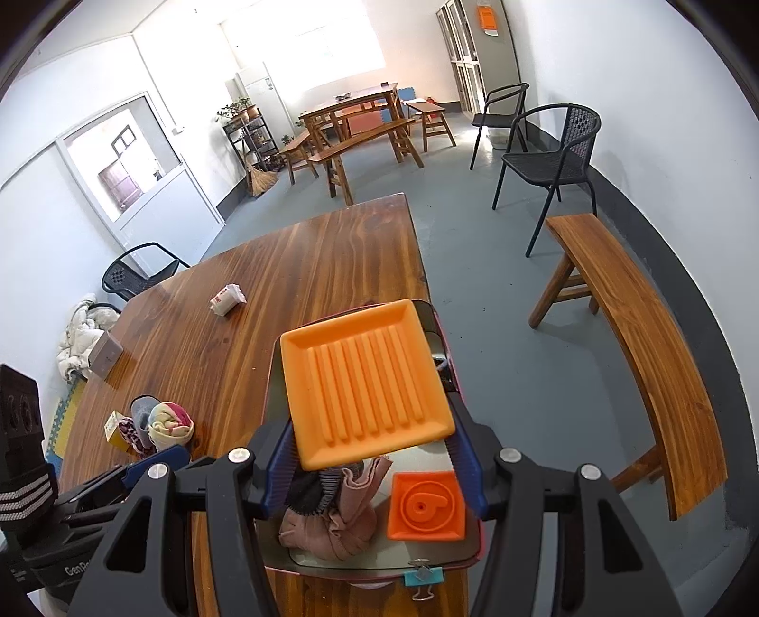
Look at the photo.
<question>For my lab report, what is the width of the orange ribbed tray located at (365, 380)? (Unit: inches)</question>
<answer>About 2.1 inches, judging by the image.</answer>
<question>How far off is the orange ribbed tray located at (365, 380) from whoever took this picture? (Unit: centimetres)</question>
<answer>It's roughly 10.0 centimetres from the lens.</answer>
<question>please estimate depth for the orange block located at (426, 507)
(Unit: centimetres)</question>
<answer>Around 16.9 centimetres.</answer>
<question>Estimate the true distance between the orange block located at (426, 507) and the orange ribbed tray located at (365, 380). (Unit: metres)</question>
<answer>approx 0.133 metres</answer>
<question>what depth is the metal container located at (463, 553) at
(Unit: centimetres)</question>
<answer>I'd say 17.2 centimetres.</answer>
